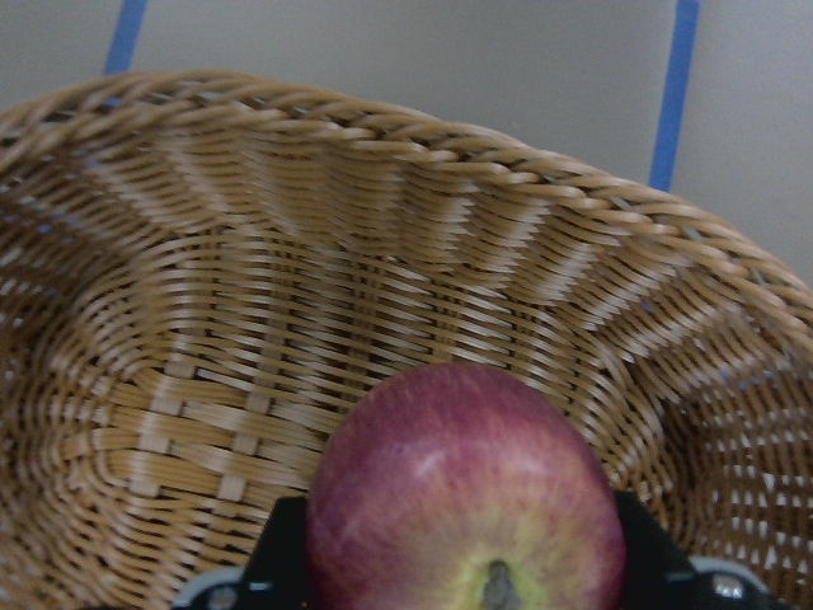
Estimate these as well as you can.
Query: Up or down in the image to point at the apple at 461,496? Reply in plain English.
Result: Up, in the image.
